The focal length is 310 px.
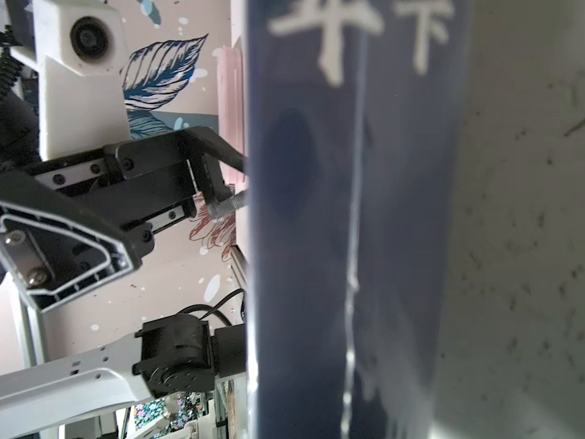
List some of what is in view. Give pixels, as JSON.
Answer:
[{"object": "book", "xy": [306, 244]}]

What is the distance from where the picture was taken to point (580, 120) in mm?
78

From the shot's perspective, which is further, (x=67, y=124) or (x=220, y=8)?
(x=220, y=8)

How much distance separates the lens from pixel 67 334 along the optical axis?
2.270 ft

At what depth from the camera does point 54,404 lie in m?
0.377

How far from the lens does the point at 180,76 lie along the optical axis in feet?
2.154

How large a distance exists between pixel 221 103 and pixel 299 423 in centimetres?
55.1

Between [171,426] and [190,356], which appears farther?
[171,426]

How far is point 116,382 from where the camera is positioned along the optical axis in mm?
382

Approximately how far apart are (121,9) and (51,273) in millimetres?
595

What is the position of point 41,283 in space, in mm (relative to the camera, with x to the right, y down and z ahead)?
(-125, 31, 177)

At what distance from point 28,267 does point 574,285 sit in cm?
23.2

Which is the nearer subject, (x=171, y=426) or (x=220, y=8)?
(x=220, y=8)

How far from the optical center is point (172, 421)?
1266 millimetres

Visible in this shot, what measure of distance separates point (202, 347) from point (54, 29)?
0.343m

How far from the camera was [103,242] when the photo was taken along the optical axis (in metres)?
0.151

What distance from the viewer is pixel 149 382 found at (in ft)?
1.259

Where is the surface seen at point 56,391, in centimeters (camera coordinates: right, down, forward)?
(-25.2, 17.6, 37.5)
